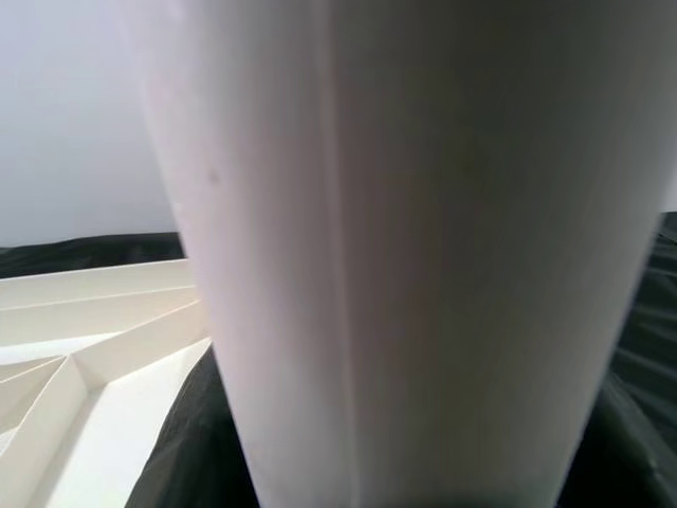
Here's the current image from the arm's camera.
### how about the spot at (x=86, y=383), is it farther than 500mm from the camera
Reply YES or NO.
NO

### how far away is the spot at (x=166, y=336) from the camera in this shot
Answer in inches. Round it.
approximately 12in

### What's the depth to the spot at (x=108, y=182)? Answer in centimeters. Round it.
approximately 42cm

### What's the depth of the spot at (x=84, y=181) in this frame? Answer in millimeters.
approximately 421mm

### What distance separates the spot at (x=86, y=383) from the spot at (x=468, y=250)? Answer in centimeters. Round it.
approximately 32cm

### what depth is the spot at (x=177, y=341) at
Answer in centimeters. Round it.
approximately 32cm

